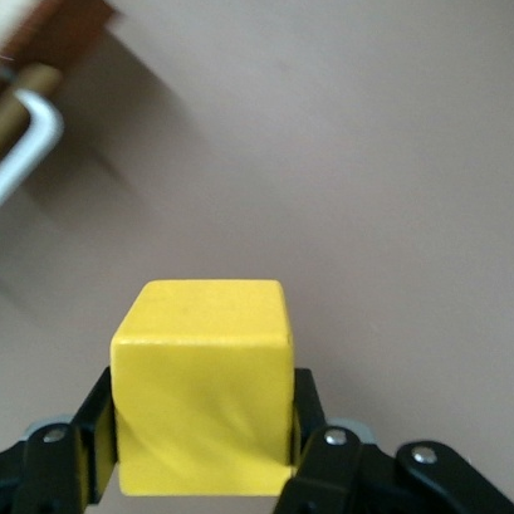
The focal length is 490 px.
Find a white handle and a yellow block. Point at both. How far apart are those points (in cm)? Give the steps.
White handle: at (45, 127), depth ~ 33.4 cm
Yellow block: at (202, 348), depth ~ 12.7 cm
Offset in the image plane ~ 15.9 cm
Depth offset = 33.4 - 12.7 = 20.7 cm
Distance = sqrt(offset in the image plane**2 + depth offset**2) = sqrt(15.9**2 + 20.7**2) = 26.1 cm
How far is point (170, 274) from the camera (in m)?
0.467
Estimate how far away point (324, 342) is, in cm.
44.9
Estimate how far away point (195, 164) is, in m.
0.458
